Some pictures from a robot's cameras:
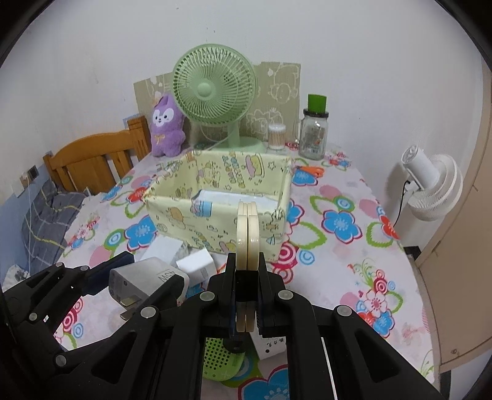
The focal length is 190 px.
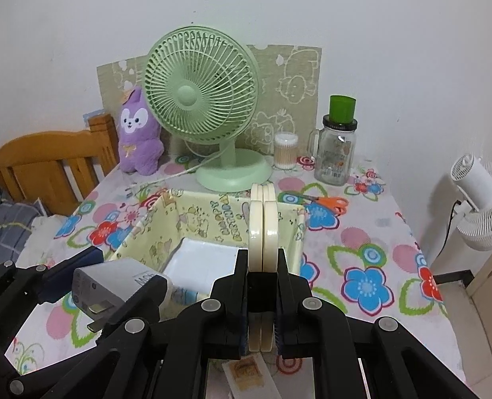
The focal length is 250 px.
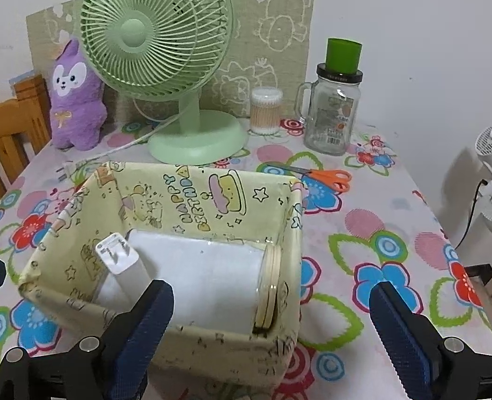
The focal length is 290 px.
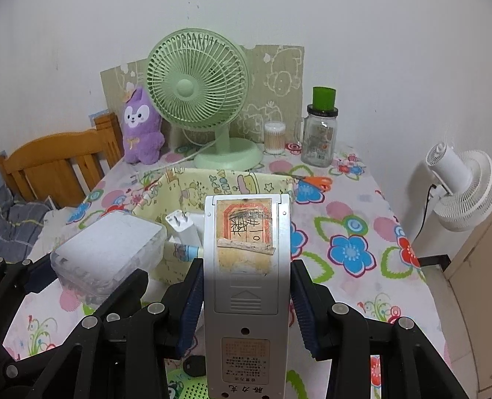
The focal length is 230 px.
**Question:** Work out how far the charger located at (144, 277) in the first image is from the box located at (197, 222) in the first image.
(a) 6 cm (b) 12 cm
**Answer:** b

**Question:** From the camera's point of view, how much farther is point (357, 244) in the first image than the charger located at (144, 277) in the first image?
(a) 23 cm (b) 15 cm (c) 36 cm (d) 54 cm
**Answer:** b

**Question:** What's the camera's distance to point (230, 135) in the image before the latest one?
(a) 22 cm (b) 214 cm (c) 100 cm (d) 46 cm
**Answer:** d

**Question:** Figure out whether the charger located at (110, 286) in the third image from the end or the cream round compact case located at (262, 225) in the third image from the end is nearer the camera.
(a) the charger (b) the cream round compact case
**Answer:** b

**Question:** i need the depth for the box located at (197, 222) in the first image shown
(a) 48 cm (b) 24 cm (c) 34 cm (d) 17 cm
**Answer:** b

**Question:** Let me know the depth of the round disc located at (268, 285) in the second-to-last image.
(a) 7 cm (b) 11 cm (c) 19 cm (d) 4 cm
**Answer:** c

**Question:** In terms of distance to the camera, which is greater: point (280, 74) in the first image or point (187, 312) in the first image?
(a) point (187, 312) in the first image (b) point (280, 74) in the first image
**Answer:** b

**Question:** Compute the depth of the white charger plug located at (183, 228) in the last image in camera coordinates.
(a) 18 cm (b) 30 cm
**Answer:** b

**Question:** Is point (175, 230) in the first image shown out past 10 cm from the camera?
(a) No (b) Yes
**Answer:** b

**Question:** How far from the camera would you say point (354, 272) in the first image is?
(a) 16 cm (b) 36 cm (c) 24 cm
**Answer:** c

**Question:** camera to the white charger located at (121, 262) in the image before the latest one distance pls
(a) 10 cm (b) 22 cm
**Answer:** b

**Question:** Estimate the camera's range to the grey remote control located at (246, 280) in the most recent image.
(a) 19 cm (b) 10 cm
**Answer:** b

